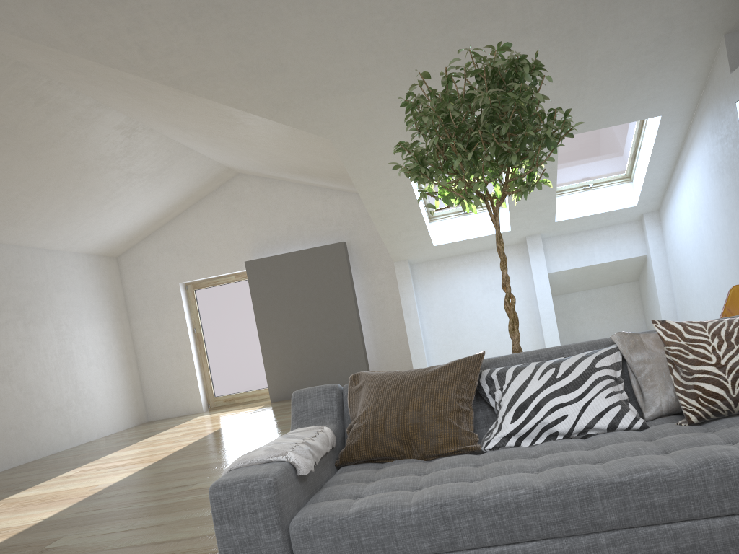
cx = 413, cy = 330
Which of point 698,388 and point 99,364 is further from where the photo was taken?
point 99,364

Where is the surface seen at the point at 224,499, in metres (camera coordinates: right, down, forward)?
(-0.53, 0.47, 1.78)

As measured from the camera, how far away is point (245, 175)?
33.6ft

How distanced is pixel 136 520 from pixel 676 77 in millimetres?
5886

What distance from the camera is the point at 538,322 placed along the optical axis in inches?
351

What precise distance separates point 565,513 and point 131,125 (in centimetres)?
732

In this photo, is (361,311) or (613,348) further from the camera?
(361,311)

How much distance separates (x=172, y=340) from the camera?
10524 millimetres

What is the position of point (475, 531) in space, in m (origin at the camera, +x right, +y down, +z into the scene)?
(0.16, 0.53, 1.69)

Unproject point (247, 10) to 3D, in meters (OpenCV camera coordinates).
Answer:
(-1.24, -2.39, 4.78)

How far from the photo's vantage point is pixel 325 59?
5322 millimetres

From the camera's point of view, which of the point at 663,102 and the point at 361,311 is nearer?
the point at 663,102

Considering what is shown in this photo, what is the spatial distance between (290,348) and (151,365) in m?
2.51

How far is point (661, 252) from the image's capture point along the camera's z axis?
8.50 metres

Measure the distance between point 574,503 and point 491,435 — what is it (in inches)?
21.9

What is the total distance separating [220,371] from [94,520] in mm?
6739

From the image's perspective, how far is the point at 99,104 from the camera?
6.68 m

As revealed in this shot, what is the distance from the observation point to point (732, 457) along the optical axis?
1.61m

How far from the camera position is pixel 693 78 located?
6100 mm

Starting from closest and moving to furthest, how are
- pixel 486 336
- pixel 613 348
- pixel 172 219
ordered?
pixel 613 348
pixel 486 336
pixel 172 219

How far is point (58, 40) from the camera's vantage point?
190 inches

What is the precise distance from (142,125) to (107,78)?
201cm

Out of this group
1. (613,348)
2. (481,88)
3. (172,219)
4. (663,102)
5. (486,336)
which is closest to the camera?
(613,348)
